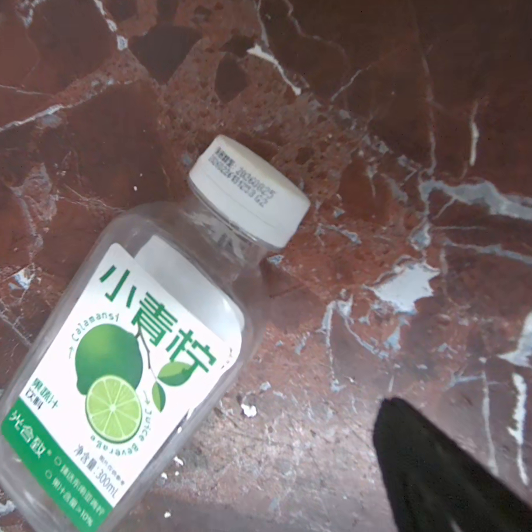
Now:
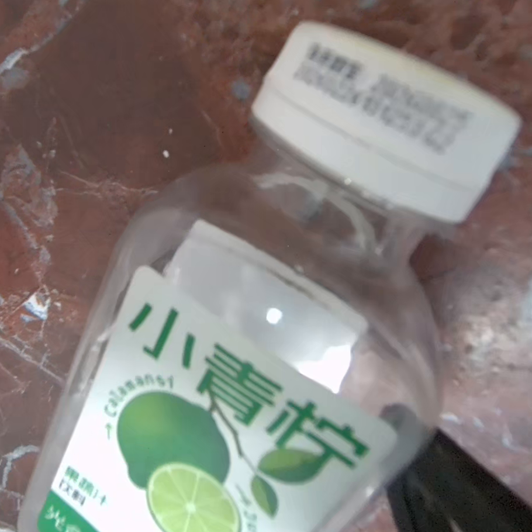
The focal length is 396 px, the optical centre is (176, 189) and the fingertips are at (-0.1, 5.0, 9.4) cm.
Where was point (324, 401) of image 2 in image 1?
[197, 329]
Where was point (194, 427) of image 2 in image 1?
[126, 349]
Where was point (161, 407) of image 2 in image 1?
[108, 335]
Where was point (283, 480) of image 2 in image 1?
[170, 384]
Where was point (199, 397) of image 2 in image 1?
[132, 327]
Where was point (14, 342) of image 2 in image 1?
out of view
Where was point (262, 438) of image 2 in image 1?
[162, 355]
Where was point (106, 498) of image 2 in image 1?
[57, 402]
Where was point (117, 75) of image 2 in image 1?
[116, 134]
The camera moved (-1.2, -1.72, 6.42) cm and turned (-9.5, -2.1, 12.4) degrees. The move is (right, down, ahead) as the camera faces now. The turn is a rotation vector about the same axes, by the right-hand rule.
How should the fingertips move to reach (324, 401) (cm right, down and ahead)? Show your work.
Match in image 1: (197, 329)
Lens distortion: small
With the camera's turn undone = (197, 329) rotated by (9.5, 2.1, -12.4) degrees = (232, 251)
Disparity in y = 251 - 401 = -150 px
Pixels from centre = 251 - 189 = 62 px
Depth = (focal length * move down - pixels from centre * move ahead) / disparity = (396 * (-1.72) - 62 * 6.42) / (-150) = (-681.12 - 398.04) / (-150) = -1079.16 / (-150) = 7.2 cm
Right of the camera: about 2.7 cm
Down from the camera: about 3.6 cm
Offset = (right, down, depth) - fingertips = (2.7, 3.6, 7.2) - (-0.1, 5.0, 9.4) = (2.8, -1.4, -2.2) cm
Between the fingers? no
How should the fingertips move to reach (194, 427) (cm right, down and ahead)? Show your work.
Match in image 1: (126, 349)
Lens distortion: small
With the camera's turn undone = (126, 349) rotated by (9.5, 2.1, -12.4) degrees = (170, 282)
Disparity in y = 282 - 427 = -145 px
Pixels from centre = 282 - 189 = 93 px
Depth = (focal length * move down - pixels from centre * move ahead) / disparity = (396 * (-1.72) - 93 * 6.42) / (-145) = (-681.12 - 597.06) / (-145) = -1278.18 / (-145) = 8.8 cm
Right of the camera: about 0.4 cm
Down from the camera: about 5.0 cm
Offset = (right, down, depth) - fingertips = (0.4, 5.0, 8.8) - (-0.1, 5.0, 9.4) = (0.5, 0.0, -0.6) cm
Between the fingers? yes
